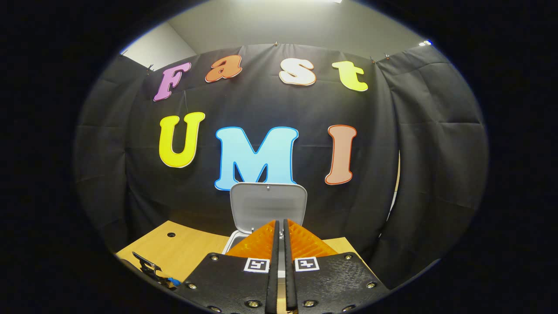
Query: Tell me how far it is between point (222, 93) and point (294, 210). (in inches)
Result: 25
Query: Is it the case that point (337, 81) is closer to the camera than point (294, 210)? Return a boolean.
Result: false
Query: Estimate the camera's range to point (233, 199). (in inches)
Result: 13
